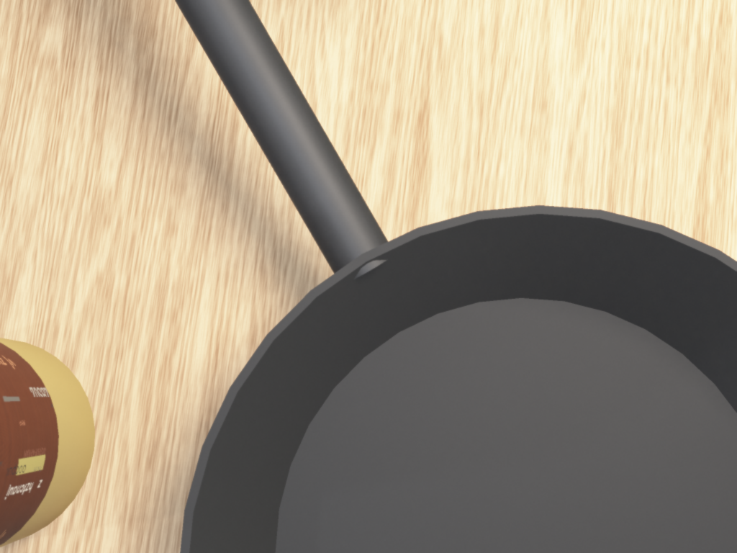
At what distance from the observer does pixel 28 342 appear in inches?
13.42

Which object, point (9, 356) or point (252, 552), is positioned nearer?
point (9, 356)

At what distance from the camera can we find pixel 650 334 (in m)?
0.337

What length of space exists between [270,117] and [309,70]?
0.066 m

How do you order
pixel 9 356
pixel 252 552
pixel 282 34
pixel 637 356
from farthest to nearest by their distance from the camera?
1. pixel 282 34
2. pixel 637 356
3. pixel 252 552
4. pixel 9 356

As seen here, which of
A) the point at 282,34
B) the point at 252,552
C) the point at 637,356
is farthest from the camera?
the point at 282,34

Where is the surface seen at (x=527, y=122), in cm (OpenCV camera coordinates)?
(6.3, -6.1, 35.3)

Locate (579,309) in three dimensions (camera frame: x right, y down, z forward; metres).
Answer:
(0.080, 0.013, 0.339)

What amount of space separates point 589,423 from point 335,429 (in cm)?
9.5

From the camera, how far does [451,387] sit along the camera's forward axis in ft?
1.098

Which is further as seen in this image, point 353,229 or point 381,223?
point 381,223

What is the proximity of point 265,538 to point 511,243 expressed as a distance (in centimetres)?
13.7

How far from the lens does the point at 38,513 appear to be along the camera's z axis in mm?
299

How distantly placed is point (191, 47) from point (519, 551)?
0.758 feet

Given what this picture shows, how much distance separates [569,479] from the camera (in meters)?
0.330

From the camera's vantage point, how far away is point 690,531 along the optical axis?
12.90 inches

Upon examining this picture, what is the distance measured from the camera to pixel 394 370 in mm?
336

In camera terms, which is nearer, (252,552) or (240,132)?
(252,552)

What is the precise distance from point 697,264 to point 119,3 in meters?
0.243

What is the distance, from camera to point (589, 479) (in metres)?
0.330

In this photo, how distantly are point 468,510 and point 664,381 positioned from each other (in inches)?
3.46

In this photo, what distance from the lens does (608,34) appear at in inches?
14.08

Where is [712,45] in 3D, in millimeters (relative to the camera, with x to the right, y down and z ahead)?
(137, -92, 357)
